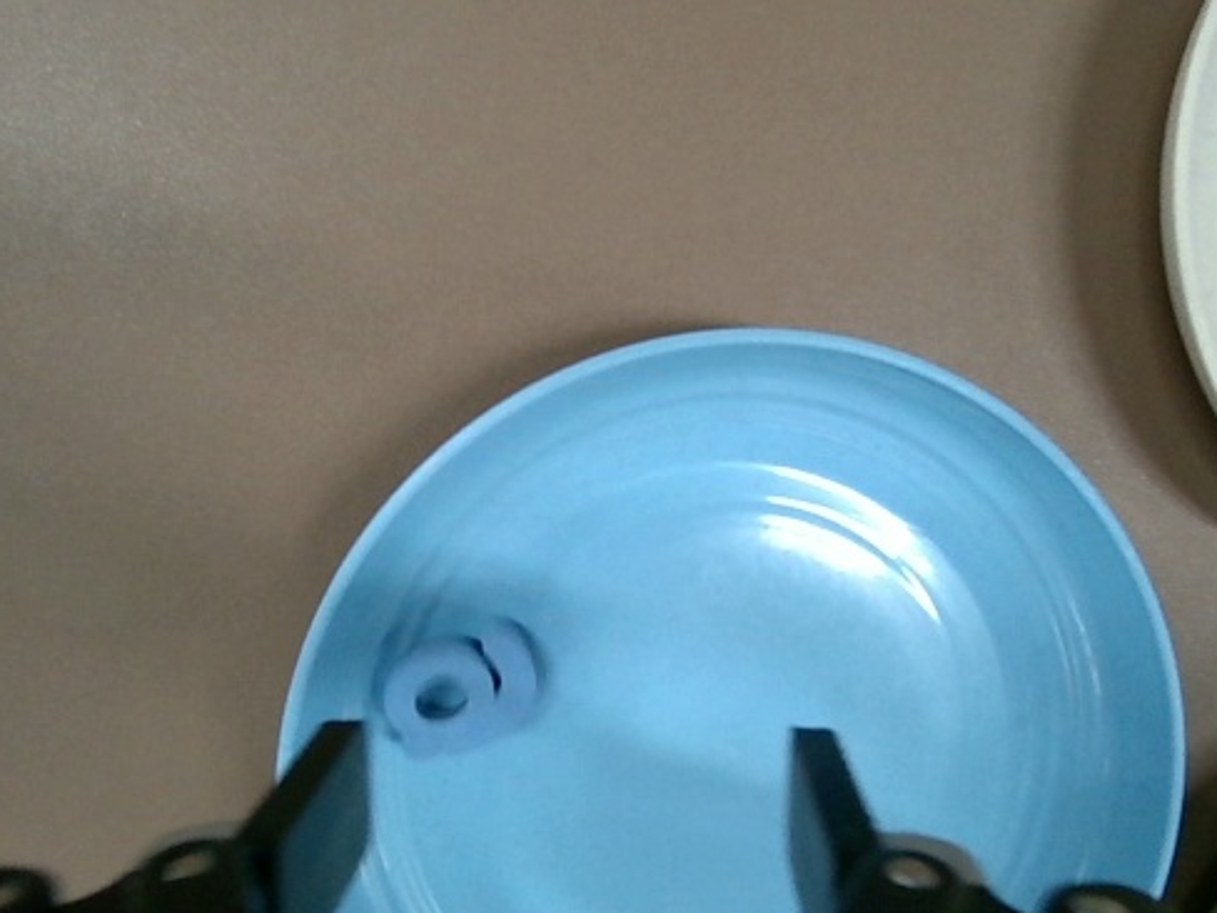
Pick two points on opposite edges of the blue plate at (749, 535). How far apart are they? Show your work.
Real size: about 18.7 cm
Edge pixels: (282, 742), (1154, 603)
Size in pixels = sqrt((1154 - 282)^2 + (742 - 603)^2) = 883 px
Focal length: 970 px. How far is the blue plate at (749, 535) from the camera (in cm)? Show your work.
Depth = focal length * real size / size in pixels = 970 * 18.7 / 883 = 20.5 cm
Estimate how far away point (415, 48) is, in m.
0.21
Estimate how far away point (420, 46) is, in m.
0.21
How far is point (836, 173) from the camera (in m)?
0.22
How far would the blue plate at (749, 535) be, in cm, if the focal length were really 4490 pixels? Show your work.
Depth = focal length * real size / size in pixels = 4490 * 18.7 / 883 = 95.1 cm
